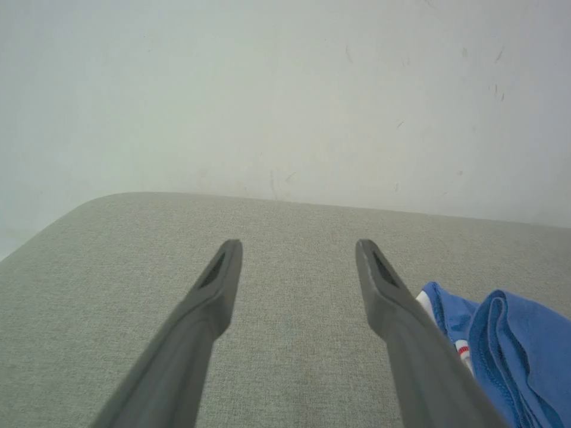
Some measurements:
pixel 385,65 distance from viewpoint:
51.2 cm
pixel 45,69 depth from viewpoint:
55.9 cm
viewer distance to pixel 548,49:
47.4 cm
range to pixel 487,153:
56.4 cm
